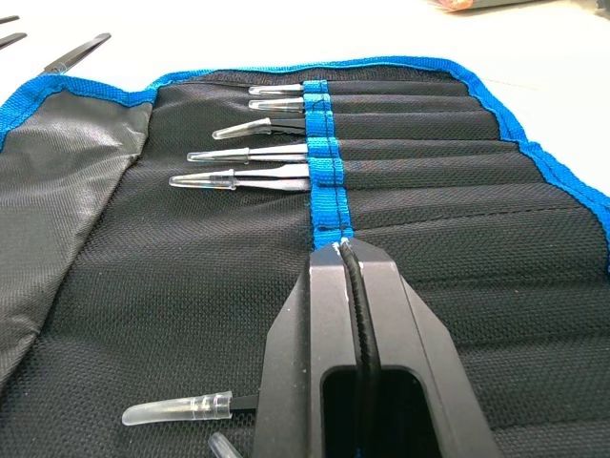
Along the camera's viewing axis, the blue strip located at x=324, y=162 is 0.14 meters out.
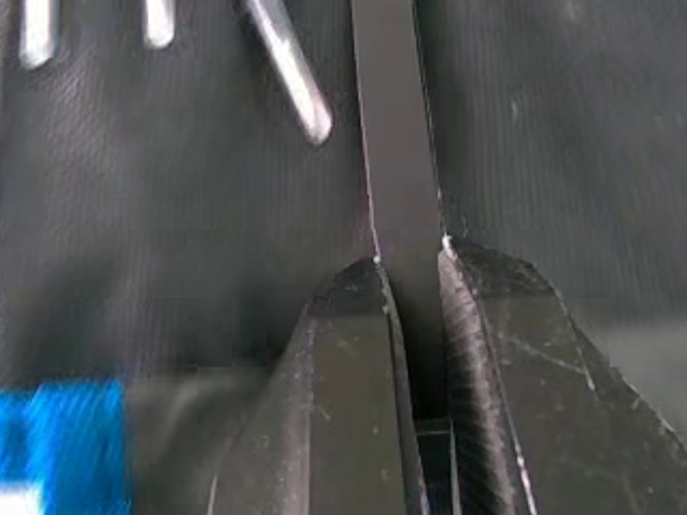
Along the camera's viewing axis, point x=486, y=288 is 0.08 meters out.
